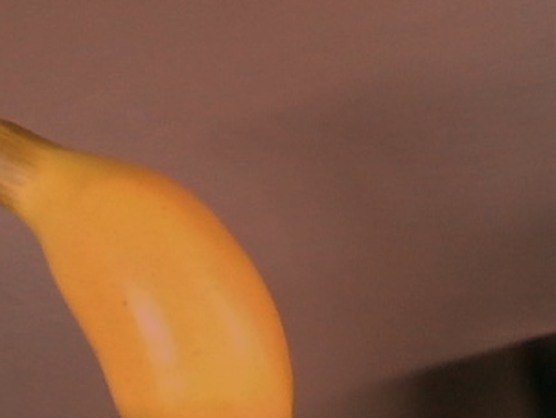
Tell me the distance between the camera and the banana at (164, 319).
5.4 in.

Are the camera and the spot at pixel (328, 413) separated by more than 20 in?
nope

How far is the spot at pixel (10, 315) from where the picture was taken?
That's 12.8 in.

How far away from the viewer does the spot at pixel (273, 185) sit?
Estimated at 12.6 in.

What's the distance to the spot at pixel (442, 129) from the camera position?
12.4 in from the camera.

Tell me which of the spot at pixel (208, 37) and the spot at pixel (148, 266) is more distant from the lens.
The spot at pixel (208, 37) is the farther one.

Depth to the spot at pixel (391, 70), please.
Estimated at 12.4 in.

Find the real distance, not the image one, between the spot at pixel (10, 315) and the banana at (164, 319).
~8.4 in

